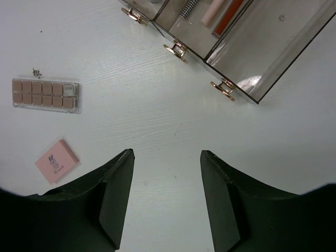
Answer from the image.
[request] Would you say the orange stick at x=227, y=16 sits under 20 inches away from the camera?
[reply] yes
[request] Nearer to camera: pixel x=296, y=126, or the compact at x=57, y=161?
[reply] pixel x=296, y=126
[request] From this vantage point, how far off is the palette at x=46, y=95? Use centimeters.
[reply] roughly 35.3 centimeters
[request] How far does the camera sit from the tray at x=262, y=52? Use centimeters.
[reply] roughly 27.9 centimeters
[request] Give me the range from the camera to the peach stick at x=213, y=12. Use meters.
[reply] roughly 0.278 meters
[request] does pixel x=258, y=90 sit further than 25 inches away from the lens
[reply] no
